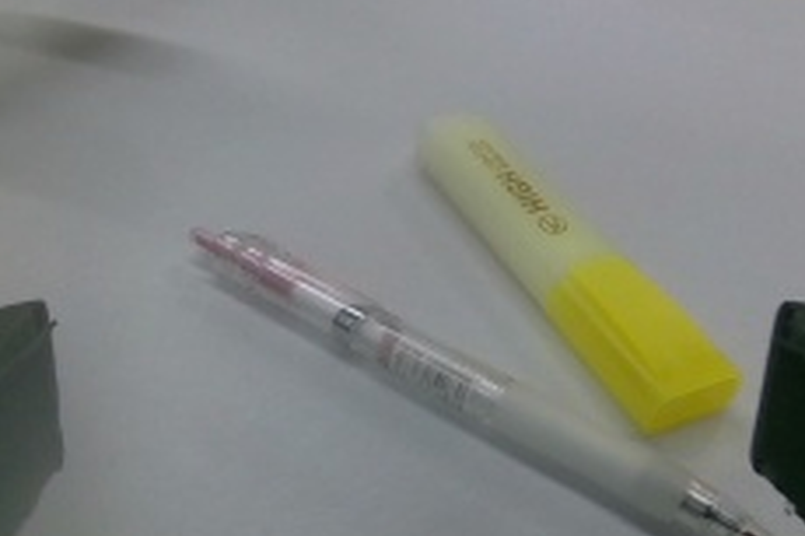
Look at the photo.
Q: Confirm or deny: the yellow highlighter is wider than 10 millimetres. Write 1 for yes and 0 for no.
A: 1
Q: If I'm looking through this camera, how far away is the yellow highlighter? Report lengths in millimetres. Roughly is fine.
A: 157 millimetres
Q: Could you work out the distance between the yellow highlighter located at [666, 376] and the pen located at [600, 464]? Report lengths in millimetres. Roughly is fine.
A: 24 millimetres
